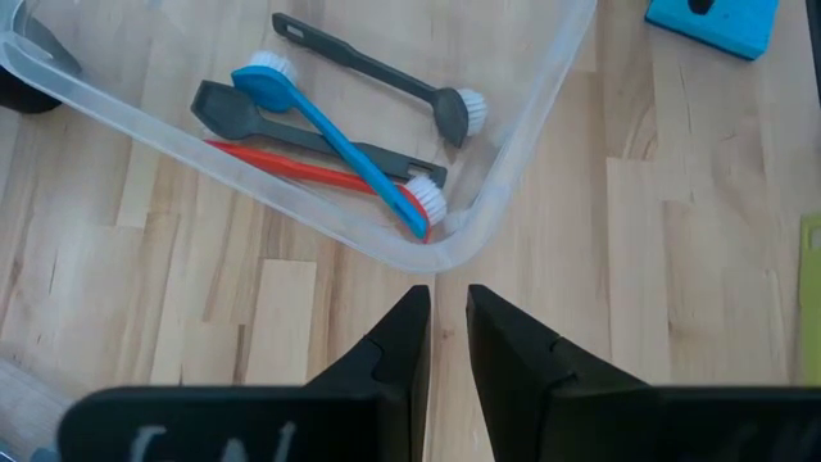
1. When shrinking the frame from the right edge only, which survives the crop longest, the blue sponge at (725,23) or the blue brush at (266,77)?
the blue brush
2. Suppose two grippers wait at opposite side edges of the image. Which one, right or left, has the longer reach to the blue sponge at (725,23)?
left
